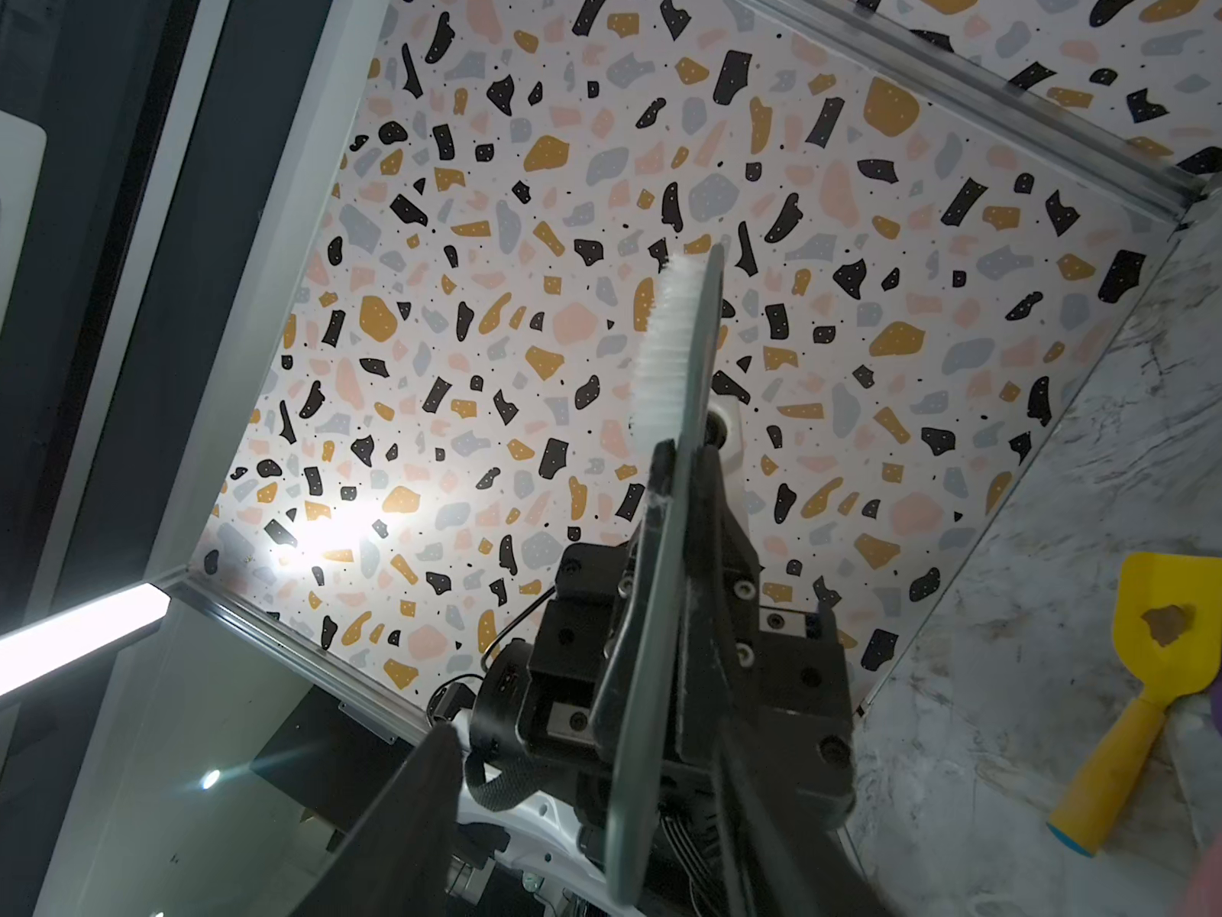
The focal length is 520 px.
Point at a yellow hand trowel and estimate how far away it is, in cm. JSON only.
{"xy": [1172, 587], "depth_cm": 36.3}
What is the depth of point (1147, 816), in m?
0.330
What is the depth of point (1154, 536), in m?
0.404
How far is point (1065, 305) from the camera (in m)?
0.602
